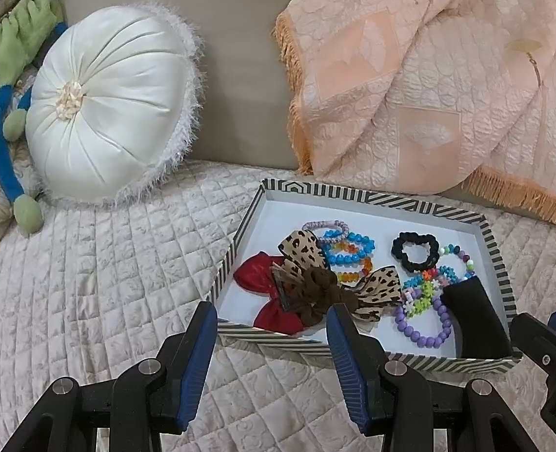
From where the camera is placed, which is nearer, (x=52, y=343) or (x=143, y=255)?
(x=52, y=343)

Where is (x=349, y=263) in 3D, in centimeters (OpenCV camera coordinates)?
(8.3, 4.2, 34.0)

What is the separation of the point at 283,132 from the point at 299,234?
0.257 m

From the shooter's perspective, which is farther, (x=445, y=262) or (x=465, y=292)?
(x=445, y=262)

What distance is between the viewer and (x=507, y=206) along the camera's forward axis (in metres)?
0.402

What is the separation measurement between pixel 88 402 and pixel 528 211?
618 mm

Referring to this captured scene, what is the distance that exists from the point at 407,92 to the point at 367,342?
41.3 cm

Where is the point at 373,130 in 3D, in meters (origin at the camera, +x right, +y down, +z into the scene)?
(0.149, -0.149, 0.439)

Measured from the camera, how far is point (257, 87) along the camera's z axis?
0.475m

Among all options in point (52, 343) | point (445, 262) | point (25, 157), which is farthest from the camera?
point (25, 157)

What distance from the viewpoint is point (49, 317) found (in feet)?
0.929

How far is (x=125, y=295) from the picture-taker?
31.8cm

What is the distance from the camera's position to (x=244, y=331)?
25.8cm

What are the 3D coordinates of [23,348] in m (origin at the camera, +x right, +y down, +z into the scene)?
(-0.310, 0.145, 0.245)

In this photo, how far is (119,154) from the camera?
0.395 meters

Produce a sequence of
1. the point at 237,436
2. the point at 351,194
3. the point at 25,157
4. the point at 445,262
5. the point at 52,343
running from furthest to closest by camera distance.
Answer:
the point at 25,157, the point at 351,194, the point at 445,262, the point at 52,343, the point at 237,436

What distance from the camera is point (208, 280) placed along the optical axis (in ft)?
1.115

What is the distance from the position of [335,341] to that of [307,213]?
12.46 inches

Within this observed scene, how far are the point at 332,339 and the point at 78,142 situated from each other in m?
0.475

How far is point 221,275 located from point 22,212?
403mm

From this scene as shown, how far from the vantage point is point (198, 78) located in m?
0.428

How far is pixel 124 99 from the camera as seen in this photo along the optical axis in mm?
378

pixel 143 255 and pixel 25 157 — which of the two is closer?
pixel 143 255
